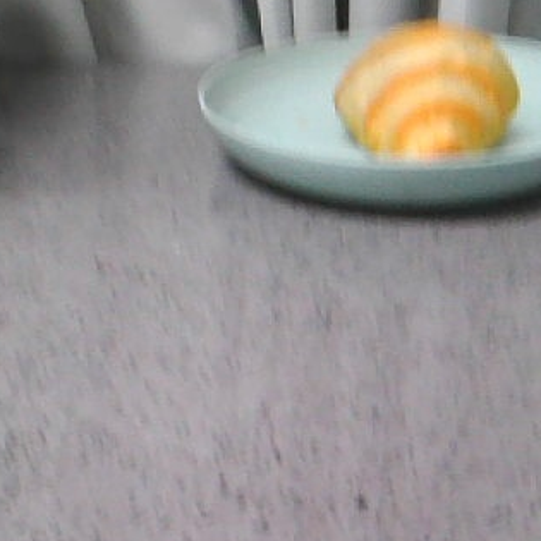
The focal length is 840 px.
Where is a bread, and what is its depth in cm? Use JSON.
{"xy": [431, 90], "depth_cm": 36.9}
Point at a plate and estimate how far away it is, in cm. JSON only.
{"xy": [268, 98], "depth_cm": 46.3}
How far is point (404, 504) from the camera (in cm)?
21.4
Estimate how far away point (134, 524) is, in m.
0.21
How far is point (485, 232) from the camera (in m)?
0.34
